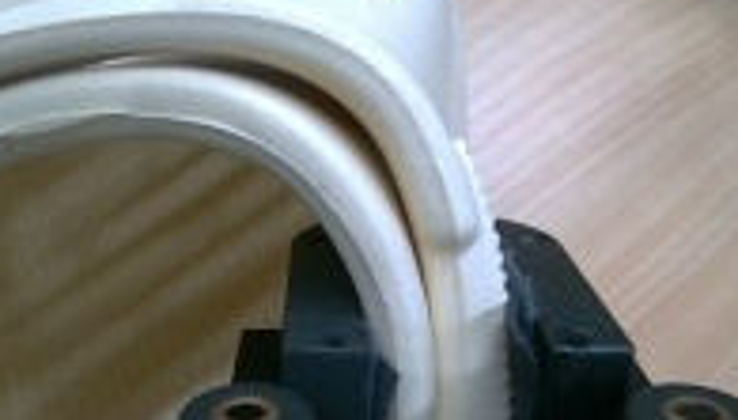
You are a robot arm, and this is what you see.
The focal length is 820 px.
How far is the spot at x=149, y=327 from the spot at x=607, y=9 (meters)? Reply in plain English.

roughly 0.174 meters

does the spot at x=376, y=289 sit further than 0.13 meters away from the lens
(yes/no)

no

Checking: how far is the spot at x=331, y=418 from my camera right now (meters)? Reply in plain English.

The camera is 0.079 meters from the spot at x=331, y=418.

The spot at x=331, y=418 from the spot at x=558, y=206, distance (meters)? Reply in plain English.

Roughly 0.167 meters.

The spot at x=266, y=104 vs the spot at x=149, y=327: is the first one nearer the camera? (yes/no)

yes

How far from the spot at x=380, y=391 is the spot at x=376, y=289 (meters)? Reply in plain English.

About 0.011 meters.

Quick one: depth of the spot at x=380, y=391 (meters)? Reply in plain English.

About 0.084 meters.

